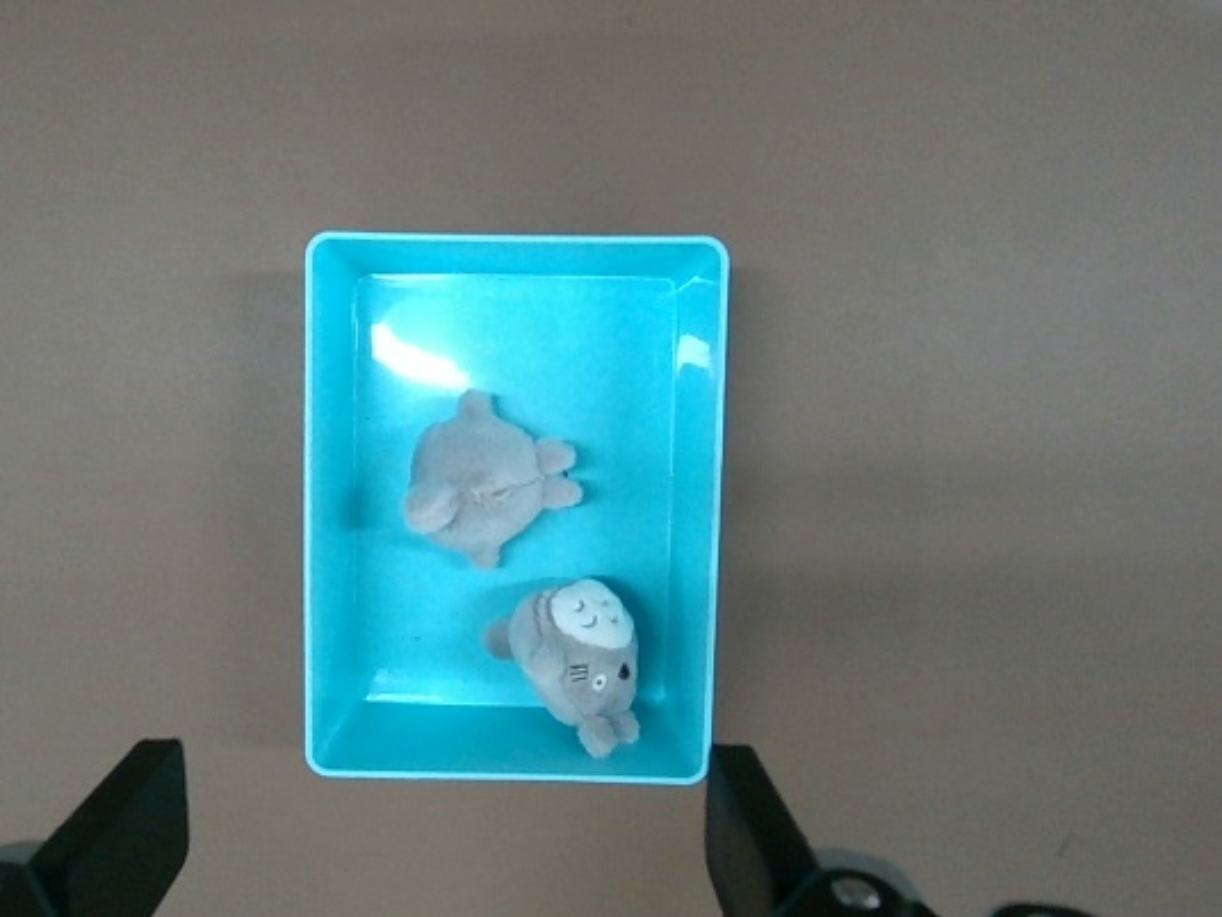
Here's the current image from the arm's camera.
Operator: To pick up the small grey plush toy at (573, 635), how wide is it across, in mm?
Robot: roughly 94 mm
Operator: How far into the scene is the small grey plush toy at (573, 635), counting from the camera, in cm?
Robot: roughly 55.2 cm
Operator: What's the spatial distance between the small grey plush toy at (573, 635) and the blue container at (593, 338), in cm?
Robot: roughly 20.1 cm
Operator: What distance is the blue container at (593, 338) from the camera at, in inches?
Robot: roughly 23.9 in
